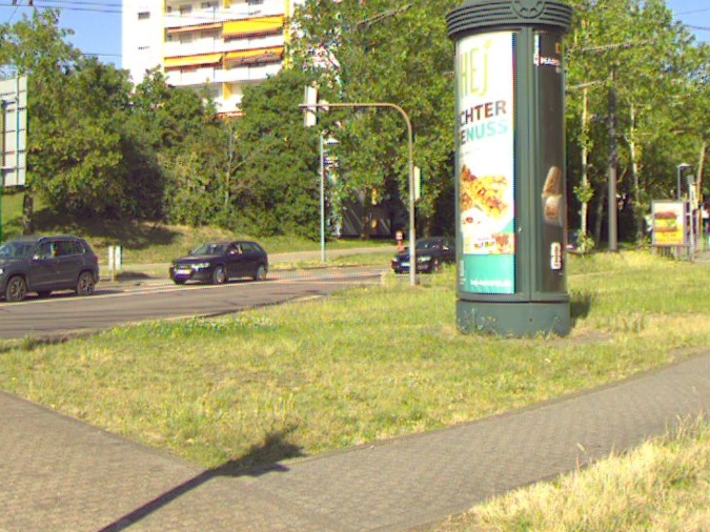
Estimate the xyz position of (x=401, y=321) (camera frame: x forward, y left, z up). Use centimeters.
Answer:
(1472, -60, -72)

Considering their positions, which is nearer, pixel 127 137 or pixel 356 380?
pixel 356 380

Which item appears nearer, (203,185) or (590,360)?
(590,360)

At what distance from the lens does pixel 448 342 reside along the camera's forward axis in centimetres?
1276

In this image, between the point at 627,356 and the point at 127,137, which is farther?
the point at 127,137

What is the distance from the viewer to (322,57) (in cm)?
7558

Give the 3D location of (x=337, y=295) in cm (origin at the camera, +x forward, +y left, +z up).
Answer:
(2169, 40, -59)

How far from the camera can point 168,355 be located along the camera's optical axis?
1193 cm

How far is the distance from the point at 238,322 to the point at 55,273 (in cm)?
1225

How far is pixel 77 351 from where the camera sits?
12525mm

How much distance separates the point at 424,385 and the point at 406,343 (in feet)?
12.3

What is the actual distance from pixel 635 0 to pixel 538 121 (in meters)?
38.5

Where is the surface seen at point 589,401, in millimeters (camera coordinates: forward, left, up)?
(8574, -1800, -1005)

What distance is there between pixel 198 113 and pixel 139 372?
182ft

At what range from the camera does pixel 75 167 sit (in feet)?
158

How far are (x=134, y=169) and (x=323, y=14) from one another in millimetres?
20790

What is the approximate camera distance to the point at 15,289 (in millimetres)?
25611

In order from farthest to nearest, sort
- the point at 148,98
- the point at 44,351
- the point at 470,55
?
the point at 148,98 → the point at 470,55 → the point at 44,351

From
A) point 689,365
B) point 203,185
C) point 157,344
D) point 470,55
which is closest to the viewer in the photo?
point 689,365

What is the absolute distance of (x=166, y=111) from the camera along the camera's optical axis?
62.6 meters

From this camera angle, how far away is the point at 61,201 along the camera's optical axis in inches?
2189

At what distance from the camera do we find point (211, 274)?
33090 millimetres

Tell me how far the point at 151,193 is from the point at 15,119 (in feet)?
91.5
